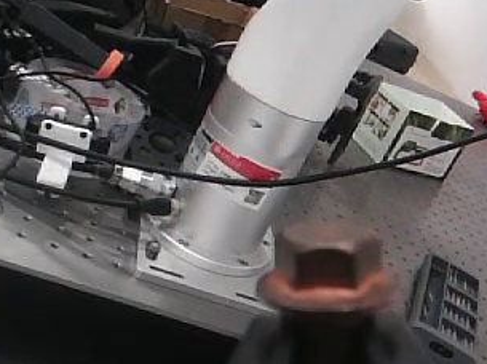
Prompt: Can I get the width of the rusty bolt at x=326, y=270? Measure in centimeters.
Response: 1.6 centimetres

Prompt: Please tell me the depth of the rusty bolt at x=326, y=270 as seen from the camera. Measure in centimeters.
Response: 11.0 centimetres

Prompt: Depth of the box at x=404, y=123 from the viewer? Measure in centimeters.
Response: 112.4 centimetres

